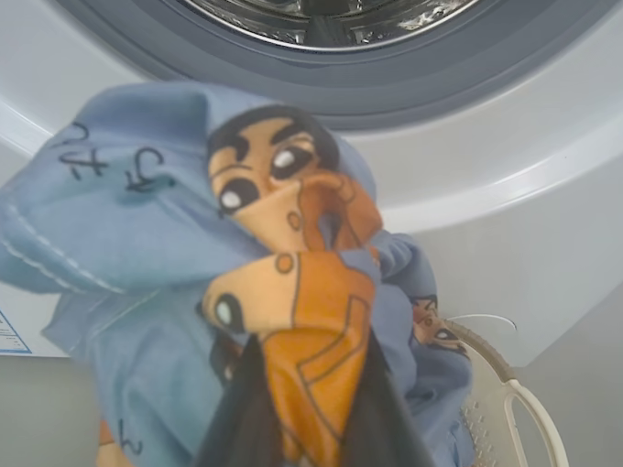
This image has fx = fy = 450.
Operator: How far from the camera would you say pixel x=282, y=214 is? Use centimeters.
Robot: I'd say 8 centimetres.
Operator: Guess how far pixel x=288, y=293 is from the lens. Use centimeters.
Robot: Approximately 8 centimetres.
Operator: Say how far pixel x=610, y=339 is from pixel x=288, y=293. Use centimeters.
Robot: Somewhere around 65 centimetres.
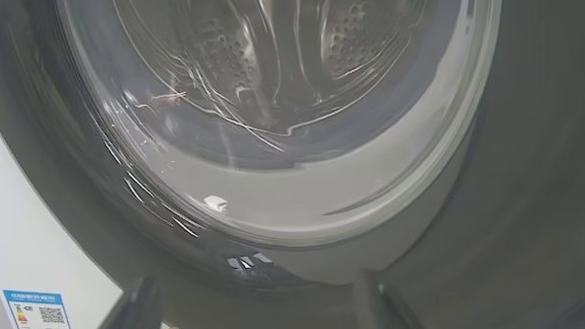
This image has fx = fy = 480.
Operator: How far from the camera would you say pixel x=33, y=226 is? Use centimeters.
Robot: I'd say 48 centimetres.
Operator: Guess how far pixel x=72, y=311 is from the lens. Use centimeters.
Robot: Approximately 54 centimetres.
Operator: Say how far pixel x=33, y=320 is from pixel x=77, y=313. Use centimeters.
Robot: Somewhere around 6 centimetres.
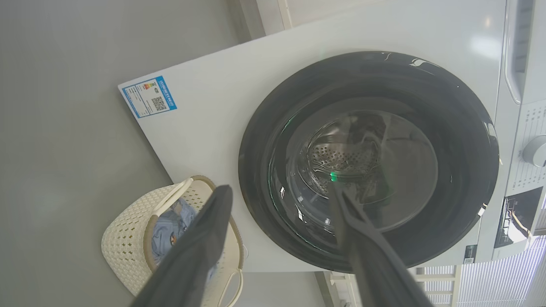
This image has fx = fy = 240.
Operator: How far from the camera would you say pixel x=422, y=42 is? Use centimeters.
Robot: I'd say 36 centimetres.
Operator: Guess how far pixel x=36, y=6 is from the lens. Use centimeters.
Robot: Approximately 42 centimetres.
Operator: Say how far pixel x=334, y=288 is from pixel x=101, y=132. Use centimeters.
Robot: Somewhere around 213 centimetres.
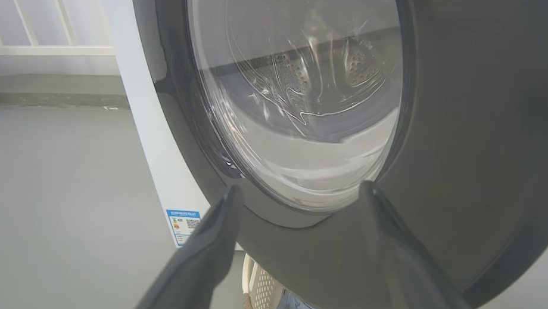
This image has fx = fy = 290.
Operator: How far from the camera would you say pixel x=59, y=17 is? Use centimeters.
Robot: I'd say 134 centimetres.
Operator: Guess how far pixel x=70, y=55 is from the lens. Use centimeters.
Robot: Approximately 155 centimetres.
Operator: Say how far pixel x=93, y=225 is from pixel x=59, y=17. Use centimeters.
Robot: Somewhere around 106 centimetres.
